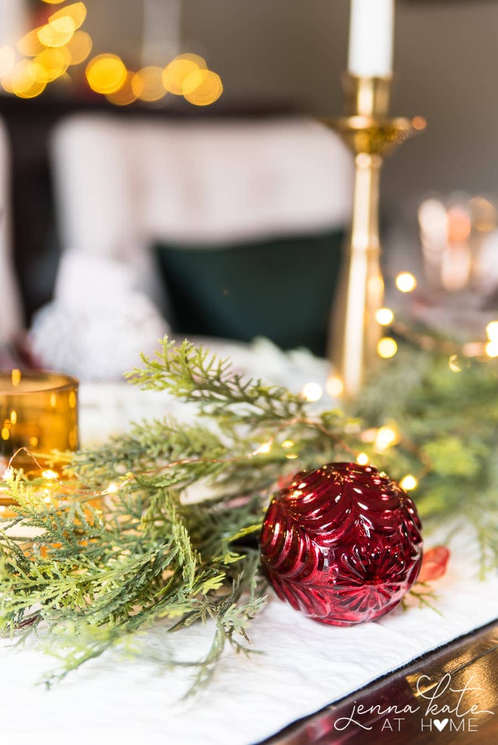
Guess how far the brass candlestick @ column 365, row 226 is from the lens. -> about 96.8 cm
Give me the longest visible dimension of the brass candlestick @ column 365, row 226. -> about 25.5 cm
